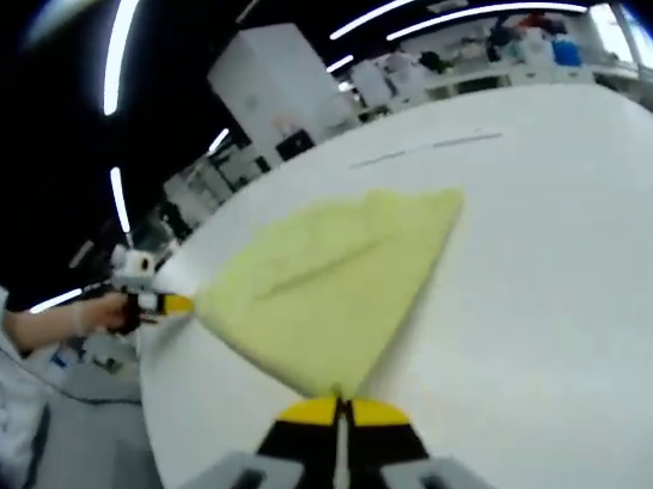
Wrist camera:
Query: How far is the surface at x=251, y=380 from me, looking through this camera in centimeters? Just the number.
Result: 17.2
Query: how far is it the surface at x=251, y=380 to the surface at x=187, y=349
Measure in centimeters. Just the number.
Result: 17.2
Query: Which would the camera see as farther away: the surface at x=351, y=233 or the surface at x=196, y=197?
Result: surface at x=196, y=197
